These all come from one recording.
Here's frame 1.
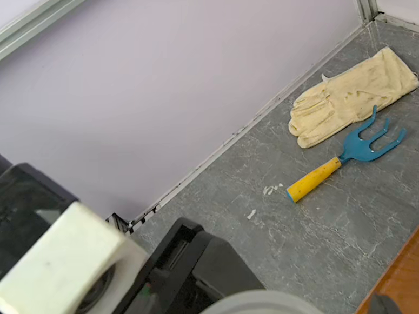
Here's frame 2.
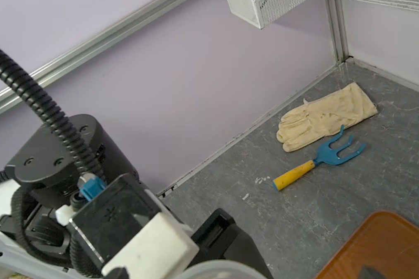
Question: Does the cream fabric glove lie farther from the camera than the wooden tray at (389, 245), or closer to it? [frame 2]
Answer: Farther.

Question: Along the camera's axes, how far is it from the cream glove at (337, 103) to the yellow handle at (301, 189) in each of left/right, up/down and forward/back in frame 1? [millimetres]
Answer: Left by 81 millimetres, down by 134 millimetres and back by 98 millimetres.

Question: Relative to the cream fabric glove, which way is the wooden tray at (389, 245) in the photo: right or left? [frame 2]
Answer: Right.

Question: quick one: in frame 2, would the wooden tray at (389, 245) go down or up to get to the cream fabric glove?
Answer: Up.

